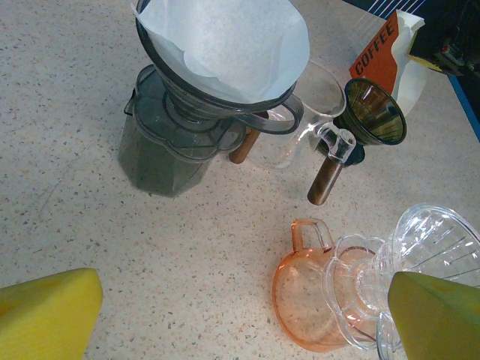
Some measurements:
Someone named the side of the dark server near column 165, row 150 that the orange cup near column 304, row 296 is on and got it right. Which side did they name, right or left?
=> Right
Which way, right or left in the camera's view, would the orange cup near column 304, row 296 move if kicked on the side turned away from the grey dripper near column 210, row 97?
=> Left
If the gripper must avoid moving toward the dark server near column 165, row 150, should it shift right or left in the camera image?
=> Right
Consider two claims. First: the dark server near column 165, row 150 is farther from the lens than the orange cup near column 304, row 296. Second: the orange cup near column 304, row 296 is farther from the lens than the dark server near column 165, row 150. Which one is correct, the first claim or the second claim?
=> The second claim
